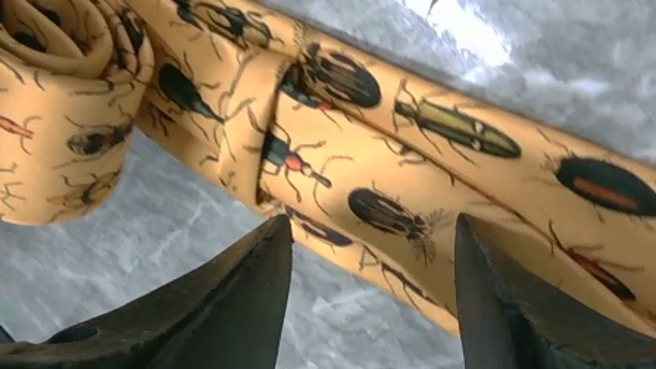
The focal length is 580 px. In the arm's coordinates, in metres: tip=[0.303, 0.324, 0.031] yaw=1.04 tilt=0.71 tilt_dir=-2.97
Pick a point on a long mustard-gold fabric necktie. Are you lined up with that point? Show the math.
Long mustard-gold fabric necktie: pixel (61, 37)
Where the gripper would land if lowered straight down: (381, 221)
Gap right in the picture ≈ -0.085 m
Gap up in the picture ≈ 0.046 m
Picture right, in the arm's axes = (cos(yaw), sin(yaw)) = (cos(1.04), sin(1.04)) = (0.506, 0.862)
Picture up, in the arm's axes = (-sin(yaw), cos(yaw)) = (-0.862, 0.506)
Move = gap right · picture right + gap up · picture up = -0.085 · (0.506, 0.862) + 0.046 · (-0.862, 0.506) = (-0.083, -0.050) m
New position = tip + move = (0.303, 0.324) + (-0.083, -0.050) = (0.220, 0.274) m
Distance to move = √((-0.083)² + (-0.050)²) = 0.097 m
Lined up (within 0.02 m)? 0.097 ≥ 0.02, so no
